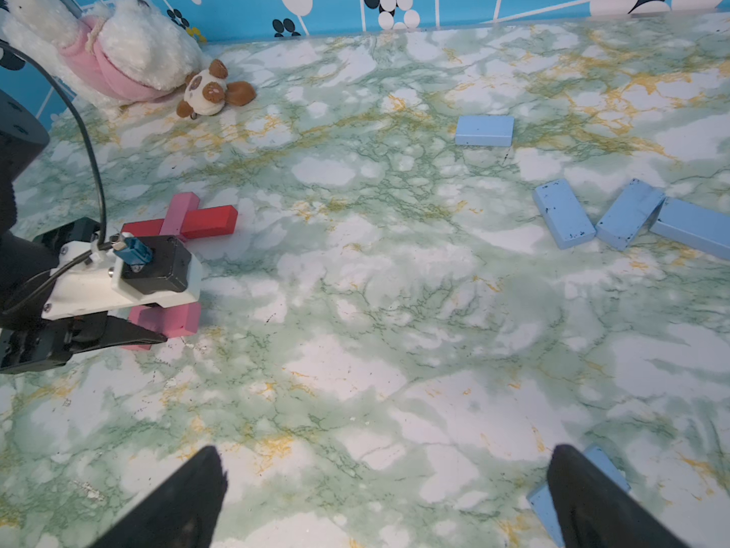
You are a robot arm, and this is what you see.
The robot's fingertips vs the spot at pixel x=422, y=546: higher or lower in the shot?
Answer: higher
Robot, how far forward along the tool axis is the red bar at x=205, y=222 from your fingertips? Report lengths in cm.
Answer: about 31.5 cm
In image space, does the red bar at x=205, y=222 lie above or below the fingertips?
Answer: above
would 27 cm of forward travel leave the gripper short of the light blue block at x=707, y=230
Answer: no
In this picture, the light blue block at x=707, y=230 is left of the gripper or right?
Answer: right
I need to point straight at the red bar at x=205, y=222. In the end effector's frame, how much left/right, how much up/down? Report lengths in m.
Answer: left: 0.205 m; down: 0.041 m
